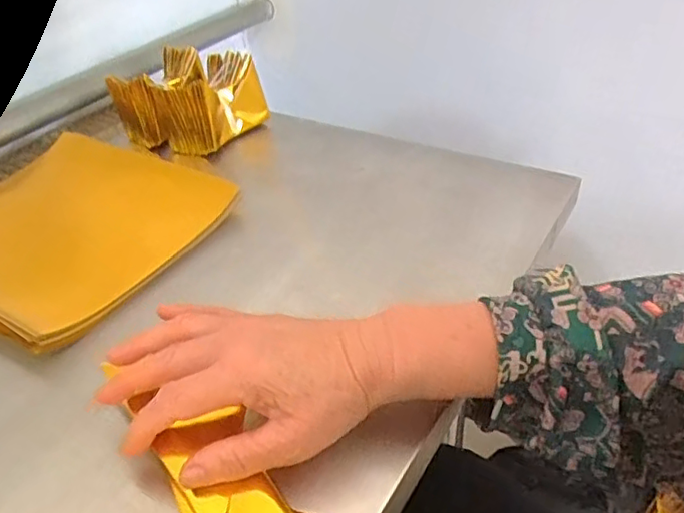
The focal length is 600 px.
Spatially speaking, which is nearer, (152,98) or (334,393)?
(334,393)

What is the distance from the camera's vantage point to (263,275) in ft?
1.59

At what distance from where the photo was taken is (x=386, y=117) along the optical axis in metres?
0.95

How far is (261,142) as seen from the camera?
0.66 meters

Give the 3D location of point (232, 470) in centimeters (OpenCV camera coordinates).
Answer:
(-5.6, 11.0, 30.7)

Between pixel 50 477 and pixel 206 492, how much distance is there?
0.328 feet

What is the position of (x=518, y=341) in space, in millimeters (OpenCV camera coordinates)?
(95, 46, 322)

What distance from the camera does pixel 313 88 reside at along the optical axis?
3.223ft

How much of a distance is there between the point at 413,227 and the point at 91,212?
29.4 centimetres

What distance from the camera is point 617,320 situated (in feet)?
1.05

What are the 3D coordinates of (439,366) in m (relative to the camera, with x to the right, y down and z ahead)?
(0.052, 0.059, 0.320)

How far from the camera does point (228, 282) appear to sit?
47.8cm

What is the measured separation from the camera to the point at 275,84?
3.297 feet

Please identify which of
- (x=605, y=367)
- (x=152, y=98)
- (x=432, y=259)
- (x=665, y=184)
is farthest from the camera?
(x=665, y=184)

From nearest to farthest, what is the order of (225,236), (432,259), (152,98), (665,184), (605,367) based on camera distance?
(605,367) < (432,259) < (225,236) < (152,98) < (665,184)

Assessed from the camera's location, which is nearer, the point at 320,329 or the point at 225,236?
the point at 320,329

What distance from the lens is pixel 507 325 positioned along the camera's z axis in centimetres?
32.7

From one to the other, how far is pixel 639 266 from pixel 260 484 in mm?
724

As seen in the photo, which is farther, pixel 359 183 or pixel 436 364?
pixel 359 183

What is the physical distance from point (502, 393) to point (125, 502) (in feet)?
0.71

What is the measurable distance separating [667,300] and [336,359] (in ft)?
0.59

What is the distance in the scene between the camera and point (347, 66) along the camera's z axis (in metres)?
0.91

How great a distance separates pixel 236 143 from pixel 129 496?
0.41 metres
